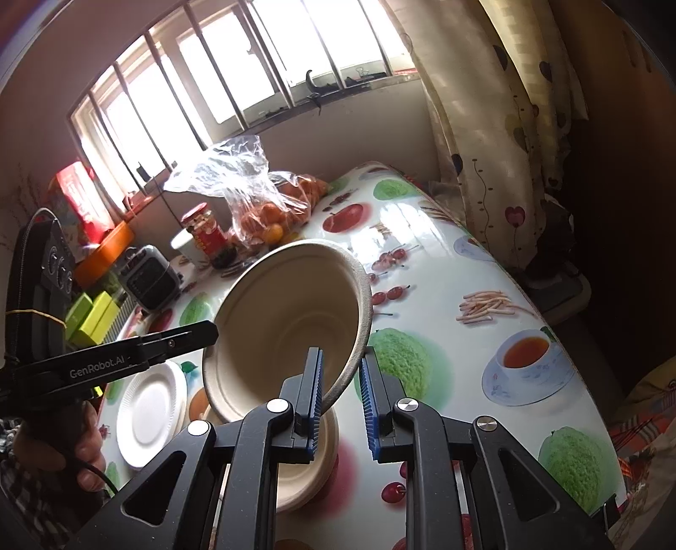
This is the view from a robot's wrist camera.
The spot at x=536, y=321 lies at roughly 19 cm from the camera.
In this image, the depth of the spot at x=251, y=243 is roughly 49 cm.
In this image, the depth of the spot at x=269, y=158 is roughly 63 cm.
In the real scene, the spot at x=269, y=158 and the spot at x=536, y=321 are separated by 69 cm, point to point.
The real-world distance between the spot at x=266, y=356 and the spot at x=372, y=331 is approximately 12 cm.
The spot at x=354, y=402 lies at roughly 22 cm from the camera.
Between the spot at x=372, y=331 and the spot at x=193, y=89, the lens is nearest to the spot at x=372, y=331.
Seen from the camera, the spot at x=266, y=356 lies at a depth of 19 cm.
